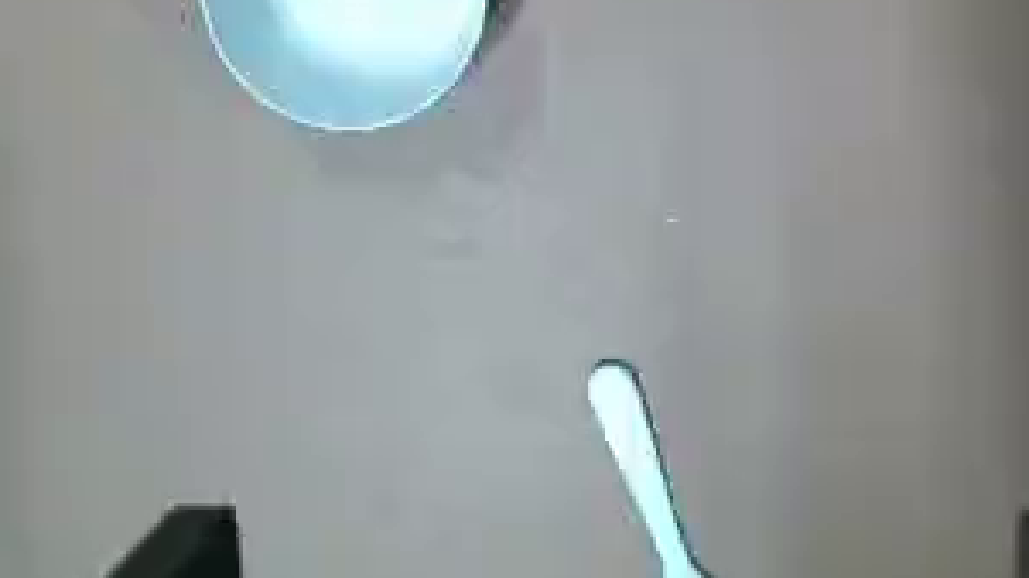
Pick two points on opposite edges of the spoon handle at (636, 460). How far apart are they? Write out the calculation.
Physical size ~ 10.3 cm
Opposite edges: (605, 364), (673, 569)
Apparent size = sqrt((673 - 605)**2 + (569 - 364)**2) = 216 px
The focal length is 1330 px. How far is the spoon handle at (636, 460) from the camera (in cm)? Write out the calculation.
Distance = focal length * physical size / apparent size = 1330 * 10.3 / 216 = 63.4 cm
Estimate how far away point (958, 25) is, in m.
0.578
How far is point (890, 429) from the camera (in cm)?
60.5
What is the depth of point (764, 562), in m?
0.617
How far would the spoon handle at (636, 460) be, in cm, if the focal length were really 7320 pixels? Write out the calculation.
Distance = focal length * physical size / apparent size = 7320 * 10.3 / 216 = 349.1 cm
